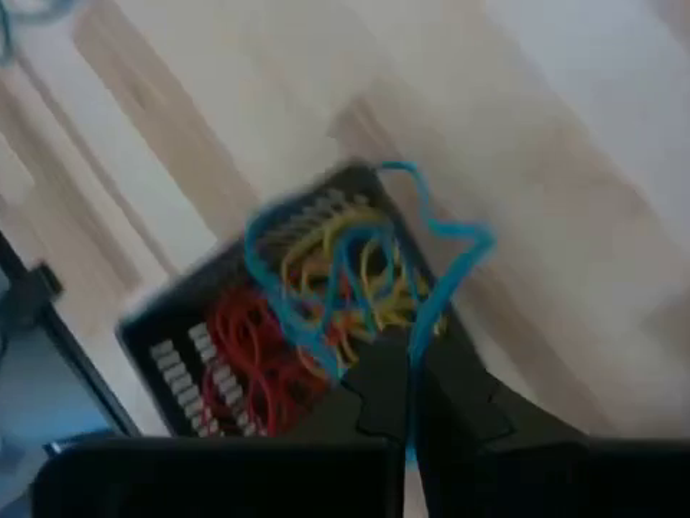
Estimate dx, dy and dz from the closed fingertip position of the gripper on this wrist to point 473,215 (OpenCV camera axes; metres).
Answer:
(0.045, -0.039, 0.105)

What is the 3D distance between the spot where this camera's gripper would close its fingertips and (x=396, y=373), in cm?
3.1

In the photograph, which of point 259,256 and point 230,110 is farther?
point 230,110

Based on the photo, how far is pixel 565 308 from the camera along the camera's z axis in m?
0.205

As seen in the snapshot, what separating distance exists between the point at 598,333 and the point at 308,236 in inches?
5.47

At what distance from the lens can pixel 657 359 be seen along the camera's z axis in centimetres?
19.4

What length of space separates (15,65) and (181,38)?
130mm

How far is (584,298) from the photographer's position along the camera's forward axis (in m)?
0.201

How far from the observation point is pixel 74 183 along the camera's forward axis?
0.301 m

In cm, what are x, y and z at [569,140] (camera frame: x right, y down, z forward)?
(9.5, -5.0, 19.3)

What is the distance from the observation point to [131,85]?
271 millimetres

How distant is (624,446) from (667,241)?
189 mm

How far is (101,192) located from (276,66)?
0.141 metres

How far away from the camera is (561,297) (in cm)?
20.5

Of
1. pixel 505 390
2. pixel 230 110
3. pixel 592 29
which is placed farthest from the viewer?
pixel 230 110

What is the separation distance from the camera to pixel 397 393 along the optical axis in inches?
2.80

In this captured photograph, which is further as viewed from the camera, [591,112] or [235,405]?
[235,405]

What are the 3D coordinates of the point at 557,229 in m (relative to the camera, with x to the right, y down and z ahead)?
(0.093, -0.013, 0.201)

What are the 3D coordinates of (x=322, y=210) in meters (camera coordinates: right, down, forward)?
(-0.009, -0.021, 0.203)

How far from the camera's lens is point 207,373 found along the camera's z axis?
10.17 inches

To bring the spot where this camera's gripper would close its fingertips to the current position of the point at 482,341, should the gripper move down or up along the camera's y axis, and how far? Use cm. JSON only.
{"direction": "down", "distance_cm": 2.0}

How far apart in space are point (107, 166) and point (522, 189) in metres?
0.240

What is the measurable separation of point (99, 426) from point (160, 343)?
0.451ft

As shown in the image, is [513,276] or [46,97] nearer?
[513,276]

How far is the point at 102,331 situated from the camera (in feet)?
1.032

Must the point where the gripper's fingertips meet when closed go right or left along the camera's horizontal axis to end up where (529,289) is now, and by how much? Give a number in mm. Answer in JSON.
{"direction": "right", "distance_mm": 70}

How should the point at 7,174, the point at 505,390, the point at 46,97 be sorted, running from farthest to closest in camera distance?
the point at 7,174
the point at 46,97
the point at 505,390
